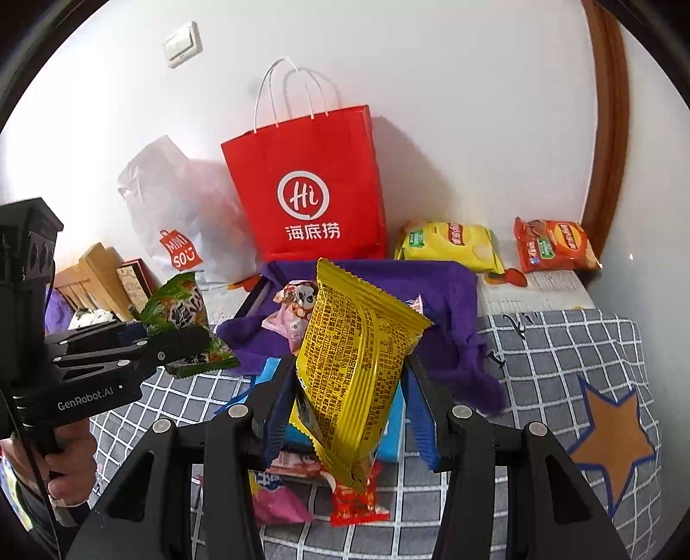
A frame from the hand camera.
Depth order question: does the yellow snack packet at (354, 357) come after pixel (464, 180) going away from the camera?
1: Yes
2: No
2
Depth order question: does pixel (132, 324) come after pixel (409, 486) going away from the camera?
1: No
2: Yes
1
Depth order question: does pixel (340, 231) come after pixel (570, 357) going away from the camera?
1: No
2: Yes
2
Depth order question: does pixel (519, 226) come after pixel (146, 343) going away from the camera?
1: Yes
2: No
1
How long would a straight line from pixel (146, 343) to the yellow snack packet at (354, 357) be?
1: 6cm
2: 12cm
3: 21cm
2
